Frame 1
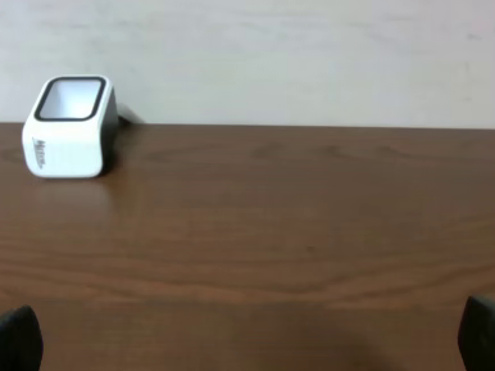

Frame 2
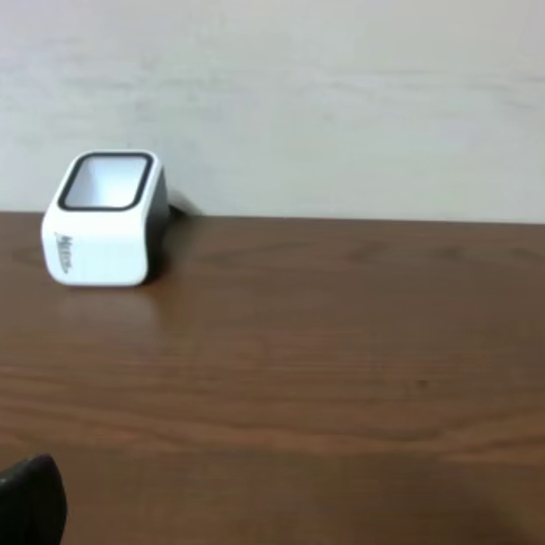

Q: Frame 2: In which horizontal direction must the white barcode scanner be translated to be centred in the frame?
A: Right.
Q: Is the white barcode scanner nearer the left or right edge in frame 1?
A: Left.
